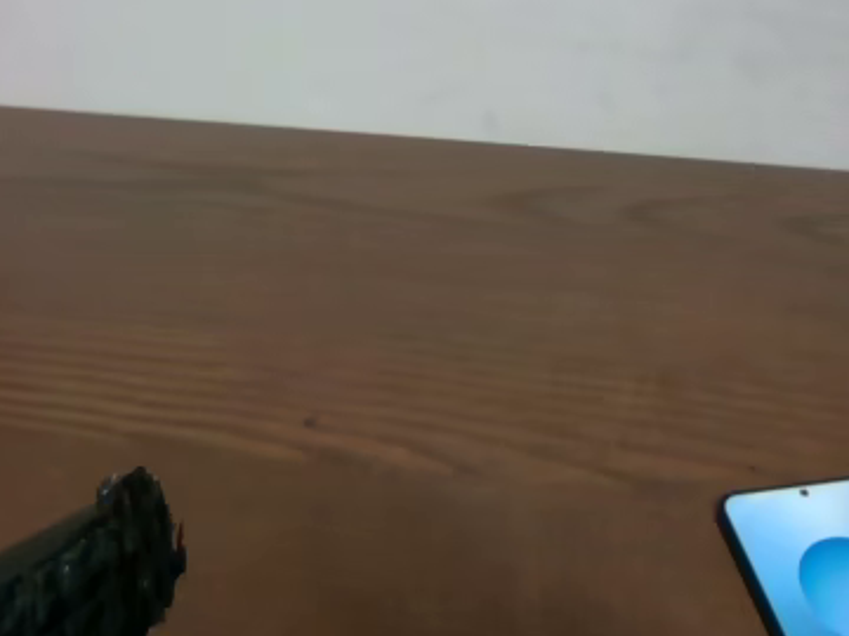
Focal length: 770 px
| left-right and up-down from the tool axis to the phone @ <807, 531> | right 10.7 centimeters, then down 15.1 centimeters |
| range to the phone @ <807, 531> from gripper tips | 24.0 centimeters |
